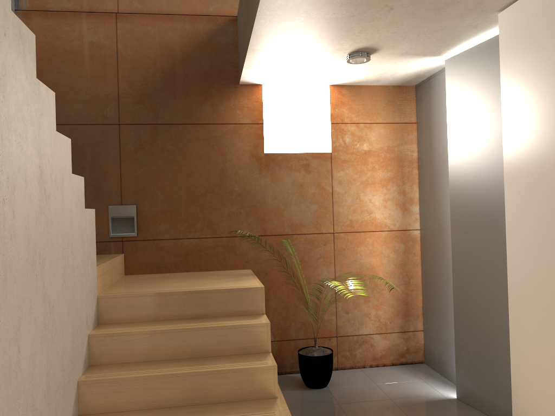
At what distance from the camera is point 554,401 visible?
2.40 meters

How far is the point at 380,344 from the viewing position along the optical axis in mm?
4301

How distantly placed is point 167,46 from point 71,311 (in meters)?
2.50

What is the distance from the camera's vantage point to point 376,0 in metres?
2.57

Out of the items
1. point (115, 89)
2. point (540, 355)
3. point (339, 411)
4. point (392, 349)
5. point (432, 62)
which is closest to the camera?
point (540, 355)

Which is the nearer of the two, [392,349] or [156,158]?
[156,158]

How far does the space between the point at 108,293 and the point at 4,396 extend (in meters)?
1.47

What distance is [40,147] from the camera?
2.05m

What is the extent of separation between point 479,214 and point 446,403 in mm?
1384

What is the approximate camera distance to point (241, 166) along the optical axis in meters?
4.14

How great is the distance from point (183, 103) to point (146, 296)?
69.9 inches

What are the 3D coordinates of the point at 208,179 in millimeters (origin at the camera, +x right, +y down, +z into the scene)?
(-585, -243, 4099)

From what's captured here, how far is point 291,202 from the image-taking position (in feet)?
13.8

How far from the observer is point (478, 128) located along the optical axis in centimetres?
325

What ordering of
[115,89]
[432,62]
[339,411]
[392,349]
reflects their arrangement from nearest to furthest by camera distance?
[339,411] → [432,62] → [115,89] → [392,349]

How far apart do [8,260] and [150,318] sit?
146 centimetres

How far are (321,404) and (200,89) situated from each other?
106 inches

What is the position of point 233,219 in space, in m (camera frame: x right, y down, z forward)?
(-0.37, 0.10, 4.13)

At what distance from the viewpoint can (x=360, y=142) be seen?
4295 mm

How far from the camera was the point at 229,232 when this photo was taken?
162 inches

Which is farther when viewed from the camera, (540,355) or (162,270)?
(162,270)

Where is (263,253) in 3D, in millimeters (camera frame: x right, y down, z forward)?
(-124, 396, 4159)

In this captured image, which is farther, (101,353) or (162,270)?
(162,270)
